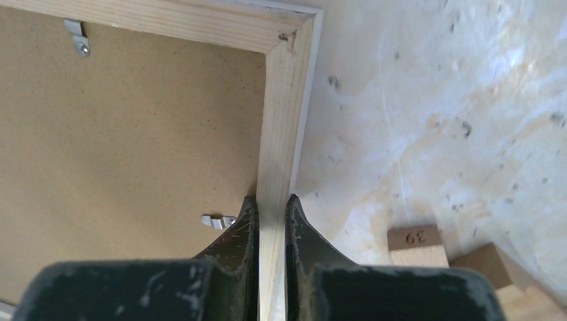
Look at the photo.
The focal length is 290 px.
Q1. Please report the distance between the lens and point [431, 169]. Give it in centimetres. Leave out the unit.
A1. 12.8

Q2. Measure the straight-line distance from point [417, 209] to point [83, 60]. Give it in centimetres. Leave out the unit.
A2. 17.6

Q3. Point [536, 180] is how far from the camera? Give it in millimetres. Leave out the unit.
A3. 119

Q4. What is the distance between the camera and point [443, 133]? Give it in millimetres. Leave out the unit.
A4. 119

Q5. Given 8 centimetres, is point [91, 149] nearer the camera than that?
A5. No

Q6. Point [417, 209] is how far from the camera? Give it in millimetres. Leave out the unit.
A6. 140

